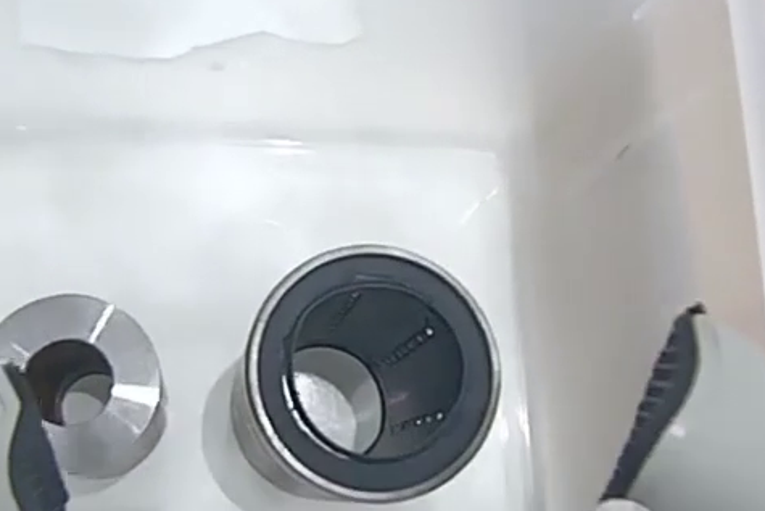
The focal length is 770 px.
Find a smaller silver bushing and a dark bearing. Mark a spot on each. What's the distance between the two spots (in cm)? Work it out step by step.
Smaller silver bushing: at (94, 366), depth ≈ 16.5 cm
Dark bearing: at (366, 390), depth ≈ 20.3 cm
Difference across the image ≈ 5.9 cm
Depth difference = 20.3 - 16.5 = 3.8 cm
Distance = √(difference across the image² + depth difference²) = √(5.9² + 3.8²) = 7.0 cm
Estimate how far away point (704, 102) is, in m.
0.156
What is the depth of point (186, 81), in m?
0.204
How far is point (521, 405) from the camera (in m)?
0.229
